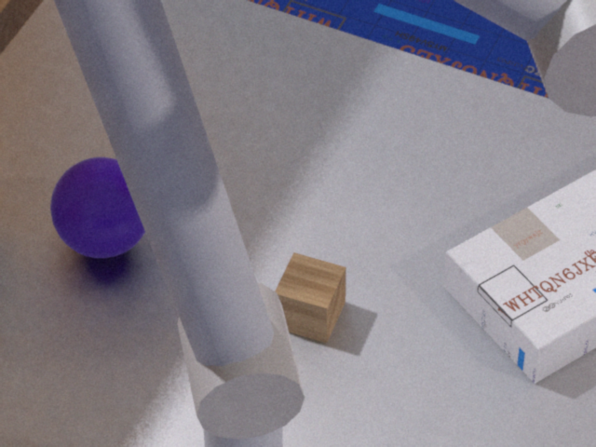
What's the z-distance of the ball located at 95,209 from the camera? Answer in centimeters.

140

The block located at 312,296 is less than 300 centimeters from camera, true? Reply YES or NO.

YES

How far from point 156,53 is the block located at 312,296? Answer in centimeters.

44

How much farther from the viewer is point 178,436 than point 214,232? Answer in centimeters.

29

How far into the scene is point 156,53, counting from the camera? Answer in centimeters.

97

